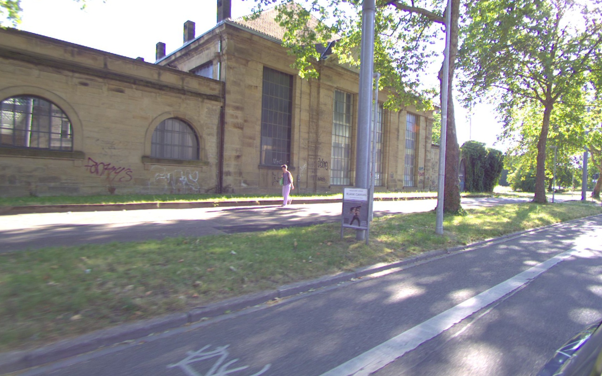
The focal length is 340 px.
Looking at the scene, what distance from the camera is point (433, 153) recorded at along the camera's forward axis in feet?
107

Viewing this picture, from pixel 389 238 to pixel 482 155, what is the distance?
3669 centimetres

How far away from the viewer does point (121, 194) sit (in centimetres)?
1347

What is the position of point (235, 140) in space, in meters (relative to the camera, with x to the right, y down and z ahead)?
(-3.30, -2.30, 16.94)

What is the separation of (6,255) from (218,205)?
785 cm

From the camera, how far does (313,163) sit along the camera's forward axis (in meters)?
20.9

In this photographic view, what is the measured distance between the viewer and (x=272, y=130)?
19.2m

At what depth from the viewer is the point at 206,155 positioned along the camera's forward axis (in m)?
16.0

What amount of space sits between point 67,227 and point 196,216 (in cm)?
338

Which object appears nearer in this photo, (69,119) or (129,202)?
(129,202)

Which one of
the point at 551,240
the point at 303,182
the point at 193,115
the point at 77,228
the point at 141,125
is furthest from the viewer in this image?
the point at 303,182

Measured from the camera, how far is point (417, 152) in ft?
100

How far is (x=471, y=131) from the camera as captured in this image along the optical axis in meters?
41.6

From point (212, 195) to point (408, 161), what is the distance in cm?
2019

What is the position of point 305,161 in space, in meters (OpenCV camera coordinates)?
(0.29, -1.53, 20.56)

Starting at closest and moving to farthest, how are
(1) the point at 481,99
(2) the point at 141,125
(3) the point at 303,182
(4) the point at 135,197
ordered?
(4) the point at 135,197 < (2) the point at 141,125 < (3) the point at 303,182 < (1) the point at 481,99

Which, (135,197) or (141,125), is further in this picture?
(141,125)

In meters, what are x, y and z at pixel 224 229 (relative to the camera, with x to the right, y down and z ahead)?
(-1.89, 0.98, 8.34)

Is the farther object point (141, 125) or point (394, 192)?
point (394, 192)

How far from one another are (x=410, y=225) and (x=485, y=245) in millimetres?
1945

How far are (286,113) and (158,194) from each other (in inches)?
342

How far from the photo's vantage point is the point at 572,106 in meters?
26.2

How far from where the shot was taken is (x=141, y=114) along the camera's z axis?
45.7 ft
